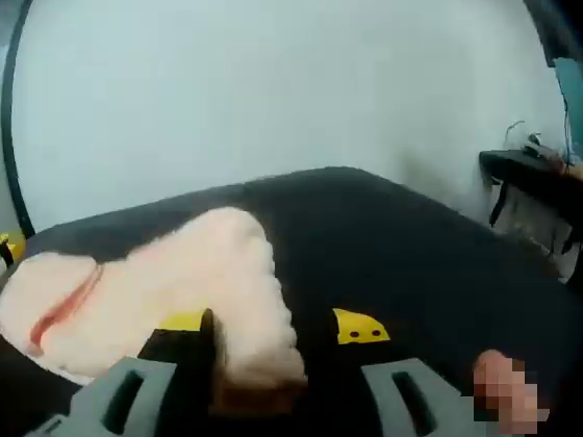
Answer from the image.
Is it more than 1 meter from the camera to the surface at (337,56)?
Nope
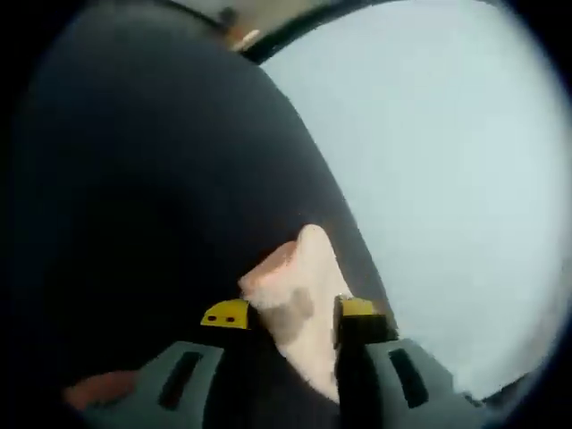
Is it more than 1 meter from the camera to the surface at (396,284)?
Nope
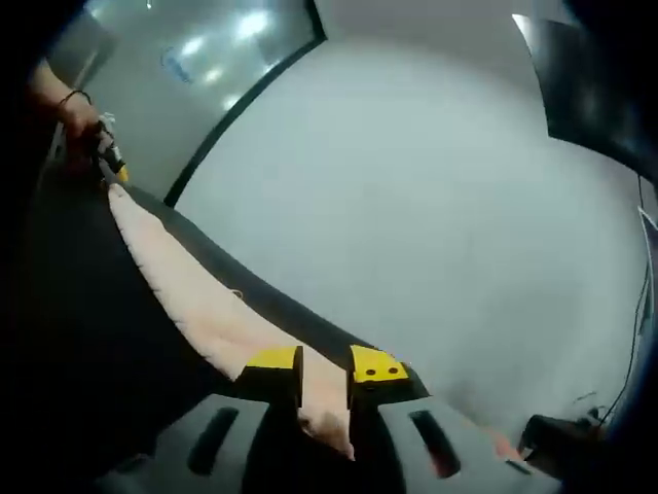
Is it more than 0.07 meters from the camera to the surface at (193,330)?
Yep
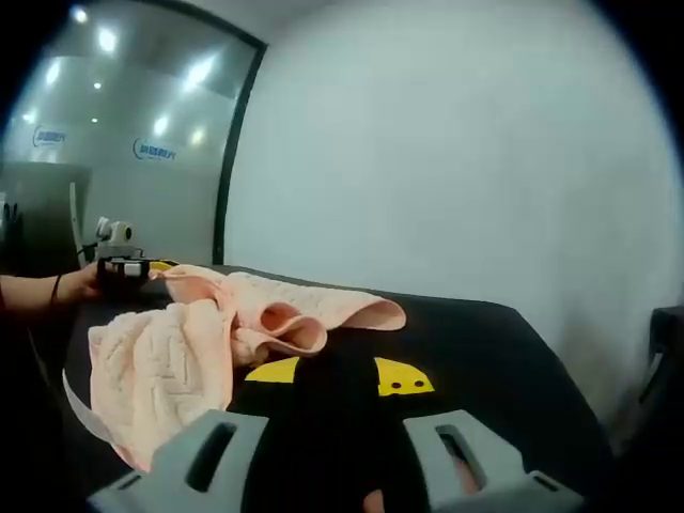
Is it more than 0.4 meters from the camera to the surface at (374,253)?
Yep
